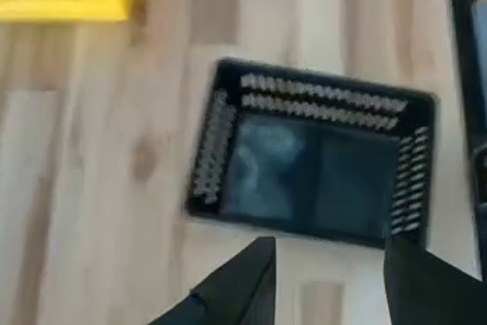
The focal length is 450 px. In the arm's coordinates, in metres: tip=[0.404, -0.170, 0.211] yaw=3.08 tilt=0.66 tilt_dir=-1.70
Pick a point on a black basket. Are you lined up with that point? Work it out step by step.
Black basket: pixel (314, 156)
Spot straight below the gripper: (297, 302)
Gap right in the image ≈ 0.012 m
Gap up in the image ≈ 0.108 m
Image right, in the arm's axes = (cos(yaw), sin(yaw)) = (cos(3.08), sin(3.08)) = (-0.998, 0.062)
Image up, in the arm's axes = (-sin(yaw), cos(yaw)) = (-0.062, -0.998)
Move = gap right · image right + gap up · image up = 0.012 · (-0.998, 0.062) + 0.108 · (-0.062, -0.998) = (-0.019, -0.107) m
New position = tip + move = (0.404, -0.170) + (-0.019, -0.107) = (0.385, -0.277) m
Length of the move = √((-0.019)² + (-0.107)²) = 0.109 m
Lined up (within 0.02 m)? 0.109 ≥ 0.02, so no
